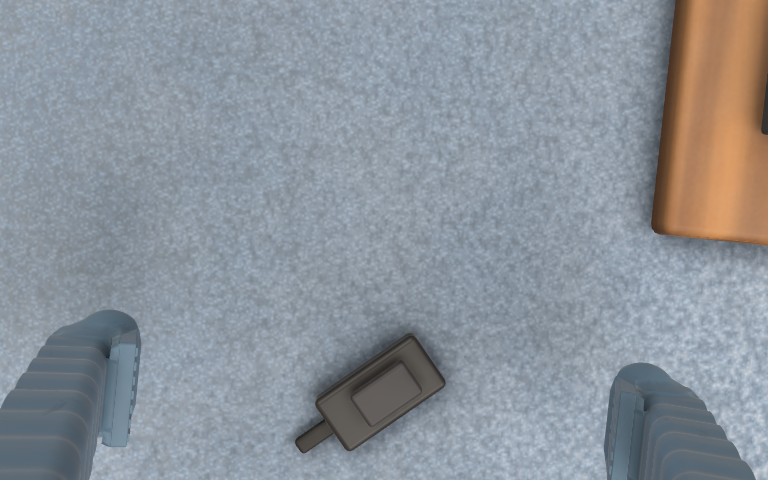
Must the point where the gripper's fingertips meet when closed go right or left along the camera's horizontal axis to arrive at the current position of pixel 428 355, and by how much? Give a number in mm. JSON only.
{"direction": "right", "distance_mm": 25}

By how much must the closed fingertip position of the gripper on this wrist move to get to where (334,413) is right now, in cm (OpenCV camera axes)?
(-1.9, 1.8, 3.8)

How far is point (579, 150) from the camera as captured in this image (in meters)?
0.346

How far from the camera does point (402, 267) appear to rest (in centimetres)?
34.5

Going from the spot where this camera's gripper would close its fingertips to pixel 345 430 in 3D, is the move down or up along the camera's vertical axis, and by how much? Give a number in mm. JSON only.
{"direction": "down", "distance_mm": 26}

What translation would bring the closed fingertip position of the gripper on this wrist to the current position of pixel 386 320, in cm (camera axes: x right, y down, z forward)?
(0.5, -2.4, 4.9)

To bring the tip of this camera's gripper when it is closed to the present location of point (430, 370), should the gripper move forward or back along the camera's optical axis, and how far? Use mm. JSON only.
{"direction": "forward", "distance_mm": 39}

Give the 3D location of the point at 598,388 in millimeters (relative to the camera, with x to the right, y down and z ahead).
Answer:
(106, 73, 349)

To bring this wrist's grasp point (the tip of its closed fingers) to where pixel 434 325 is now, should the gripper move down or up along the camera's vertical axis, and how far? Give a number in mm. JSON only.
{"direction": "up", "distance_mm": 22}

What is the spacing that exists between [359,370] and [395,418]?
0.028m

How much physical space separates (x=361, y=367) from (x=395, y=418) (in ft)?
0.094

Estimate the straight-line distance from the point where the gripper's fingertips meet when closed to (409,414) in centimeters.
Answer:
5.7

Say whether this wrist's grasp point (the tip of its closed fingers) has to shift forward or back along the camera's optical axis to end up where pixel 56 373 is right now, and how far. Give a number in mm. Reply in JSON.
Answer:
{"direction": "back", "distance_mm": 87}

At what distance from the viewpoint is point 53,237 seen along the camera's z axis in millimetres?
339

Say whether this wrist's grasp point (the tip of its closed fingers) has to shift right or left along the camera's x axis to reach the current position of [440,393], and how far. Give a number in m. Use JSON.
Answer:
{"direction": "right", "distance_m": 0.032}

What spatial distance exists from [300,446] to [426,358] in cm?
7.4

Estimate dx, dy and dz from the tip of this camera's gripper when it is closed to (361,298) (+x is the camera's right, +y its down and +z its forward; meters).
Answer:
(-0.007, -0.035, 0.048)

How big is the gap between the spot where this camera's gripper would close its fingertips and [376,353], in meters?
0.050

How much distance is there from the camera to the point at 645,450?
0.245 metres

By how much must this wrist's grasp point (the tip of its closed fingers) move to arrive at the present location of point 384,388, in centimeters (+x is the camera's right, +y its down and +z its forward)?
(0.4, 0.5, 3.0)
